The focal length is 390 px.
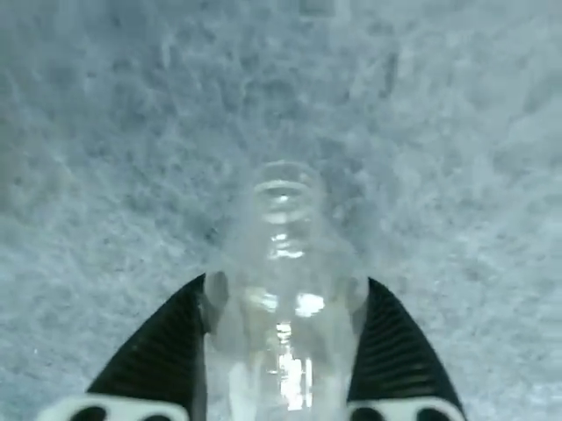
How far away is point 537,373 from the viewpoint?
138 mm

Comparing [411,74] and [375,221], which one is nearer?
[411,74]

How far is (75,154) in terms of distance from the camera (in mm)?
113

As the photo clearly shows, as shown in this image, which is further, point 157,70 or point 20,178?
point 20,178

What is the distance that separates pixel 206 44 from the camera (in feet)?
0.300

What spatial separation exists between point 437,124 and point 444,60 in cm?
1.5

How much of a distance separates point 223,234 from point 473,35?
0.273ft

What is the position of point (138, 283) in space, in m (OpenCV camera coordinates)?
(-0.054, 0.026, 0.140)

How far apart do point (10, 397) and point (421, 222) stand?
219 millimetres

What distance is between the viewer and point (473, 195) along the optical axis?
0.103m

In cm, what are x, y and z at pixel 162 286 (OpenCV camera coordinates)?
(-4.5, 2.6, 13.9)

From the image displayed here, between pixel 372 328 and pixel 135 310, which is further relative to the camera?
pixel 135 310

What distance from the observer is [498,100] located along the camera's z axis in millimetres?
89

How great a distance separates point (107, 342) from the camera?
0.529 ft

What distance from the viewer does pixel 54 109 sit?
4.17 inches

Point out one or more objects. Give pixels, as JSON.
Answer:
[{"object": "uncapped bottle", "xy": [283, 297]}]

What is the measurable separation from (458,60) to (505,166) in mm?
30

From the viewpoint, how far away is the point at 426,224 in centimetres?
11.0
